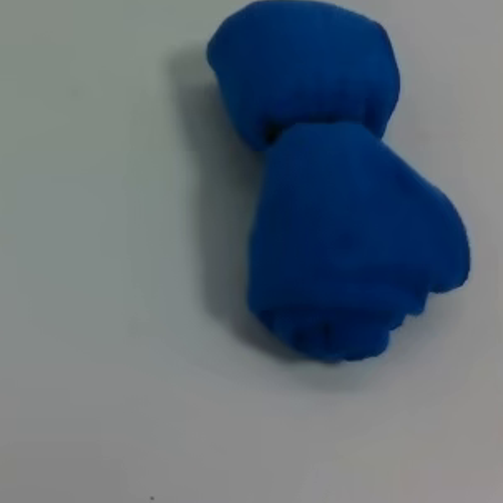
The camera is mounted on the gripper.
The blue cloth at (294, 62) has a width of 7cm.
The camera sees the blue cloth at (294, 62) at a depth of 42cm.
